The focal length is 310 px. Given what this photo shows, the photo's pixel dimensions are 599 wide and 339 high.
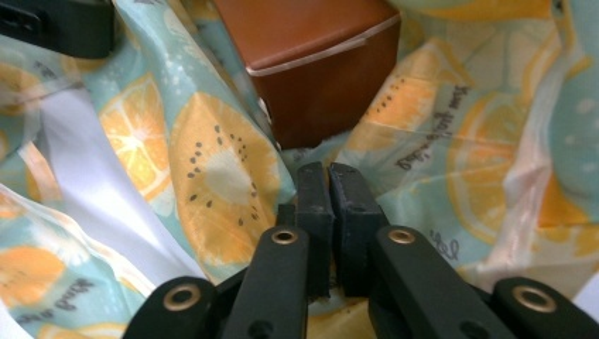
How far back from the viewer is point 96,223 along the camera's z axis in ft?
0.45

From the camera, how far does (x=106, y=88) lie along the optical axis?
143 millimetres

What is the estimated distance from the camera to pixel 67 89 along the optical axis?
0.610 feet

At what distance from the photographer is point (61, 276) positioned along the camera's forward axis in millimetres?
120

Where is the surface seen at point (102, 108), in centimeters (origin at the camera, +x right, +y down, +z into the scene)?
(-9.3, -2.9, 14.4)

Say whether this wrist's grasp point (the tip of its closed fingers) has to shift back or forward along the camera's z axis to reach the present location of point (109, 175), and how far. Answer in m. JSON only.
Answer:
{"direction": "forward", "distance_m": 0.041}

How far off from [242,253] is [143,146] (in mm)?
67

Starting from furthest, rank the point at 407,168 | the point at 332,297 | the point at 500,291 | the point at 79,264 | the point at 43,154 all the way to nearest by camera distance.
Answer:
the point at 43,154 > the point at 79,264 > the point at 407,168 > the point at 332,297 > the point at 500,291

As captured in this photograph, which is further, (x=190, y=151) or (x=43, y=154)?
(x=43, y=154)

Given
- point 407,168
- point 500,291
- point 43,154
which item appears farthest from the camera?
point 43,154

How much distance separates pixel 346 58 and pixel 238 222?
7.3 cm

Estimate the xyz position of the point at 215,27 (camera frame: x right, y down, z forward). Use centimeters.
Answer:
(-5.1, -8.7, 18.7)

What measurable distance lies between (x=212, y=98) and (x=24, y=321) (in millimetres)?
120

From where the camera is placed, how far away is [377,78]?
126 millimetres

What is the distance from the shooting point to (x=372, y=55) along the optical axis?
4.68 inches

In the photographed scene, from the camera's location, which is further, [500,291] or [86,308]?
[86,308]

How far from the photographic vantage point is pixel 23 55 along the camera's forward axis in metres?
0.18

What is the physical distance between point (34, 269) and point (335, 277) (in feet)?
0.40

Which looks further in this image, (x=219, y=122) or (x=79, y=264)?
(x=79, y=264)

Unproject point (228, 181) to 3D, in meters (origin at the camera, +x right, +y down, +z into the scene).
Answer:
(-0.022, 0.004, 0.095)

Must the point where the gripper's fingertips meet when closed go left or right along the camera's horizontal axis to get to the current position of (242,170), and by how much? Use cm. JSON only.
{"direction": "left", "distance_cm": 2.6}

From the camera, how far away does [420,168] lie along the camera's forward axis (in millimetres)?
100

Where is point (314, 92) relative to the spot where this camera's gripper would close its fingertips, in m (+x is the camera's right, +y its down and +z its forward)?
(-0.003, -0.038, 0.013)

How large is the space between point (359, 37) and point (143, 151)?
0.313 ft

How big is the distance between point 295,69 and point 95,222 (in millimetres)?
112

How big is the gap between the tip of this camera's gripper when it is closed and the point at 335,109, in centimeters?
4.2

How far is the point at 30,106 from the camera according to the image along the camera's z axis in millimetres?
181
